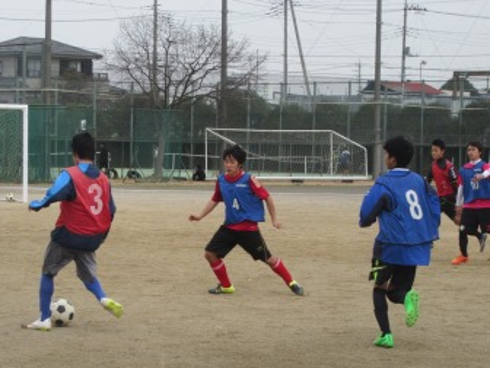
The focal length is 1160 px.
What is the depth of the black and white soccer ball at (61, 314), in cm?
957.0
